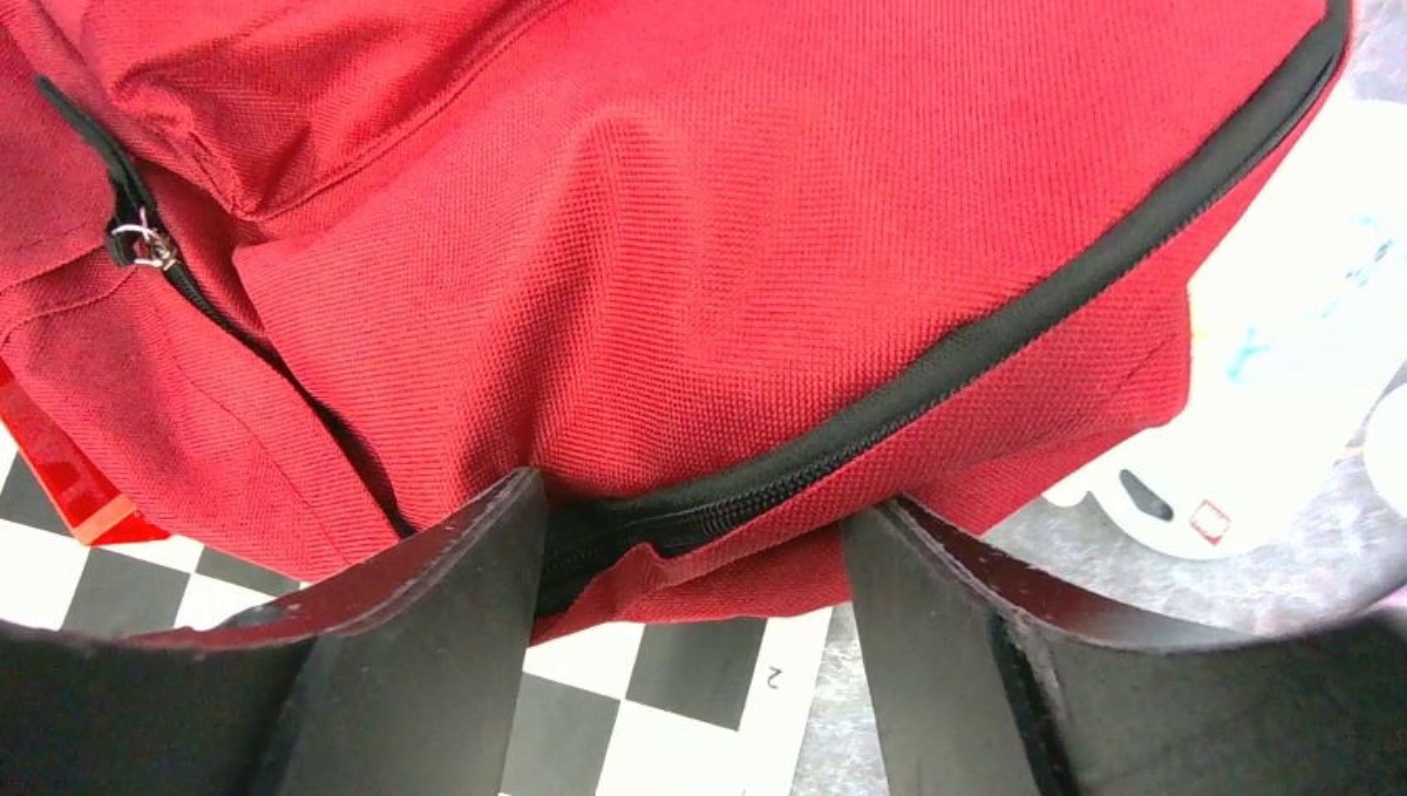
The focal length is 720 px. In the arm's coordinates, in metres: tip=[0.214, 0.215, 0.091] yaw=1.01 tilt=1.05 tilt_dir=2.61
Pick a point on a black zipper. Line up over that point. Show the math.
Black zipper: at (691, 513)
Spot straight below the gripper: (692, 480)
Offset right in the image ≈ 0.002 m
Offset up in the image ≈ -0.007 m
Image right, in the arm's axes = (cos(yaw), sin(yaw)) = (cos(1.01), sin(1.01)) = (0.532, 0.847)
Image up, in the arm's axes = (-sin(yaw), cos(yaw)) = (-0.847, 0.532)
Move = offset right * image right + offset up * image up = 0.002 * (0.532, 0.847) + (-0.007) * (-0.847, 0.532) = (0.007, -0.002) m
Target = tip + move = (0.214, 0.215) + (0.007, -0.002) = (0.221, 0.213) m
Distance to move = sqrt(0.007^2 + (-0.002)^2) = 0.007 m
Lined up before the move (within 0.02 m)? 0.007 < 0.02, so yes
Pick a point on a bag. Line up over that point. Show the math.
Bag: at (745, 261)
Spot straight below the gripper: (692, 480)
Offset right in the image ≈ 0.011 m
Offset up in the image ≈ 0.034 m
Image right, in the arm's axes = (cos(yaw), sin(yaw)) = (cos(1.01), sin(1.01)) = (0.532, 0.847)
Image up, in the arm's axes = (-sin(yaw), cos(yaw)) = (-0.847, 0.532)
Move = offset right * image right + offset up * image up = 0.011 * (0.532, 0.847) + 0.034 * (-0.847, 0.532) = (-0.023, 0.027) m
Target = tip + move = (0.214, 0.215) + (-0.023, 0.027) = (0.191, 0.242) m
Distance to move = sqrt((-0.023)^2 + 0.027^2) = 0.035 m
Lined up before the move (within 0.02 m)? 0.035 >= 0.02, so no
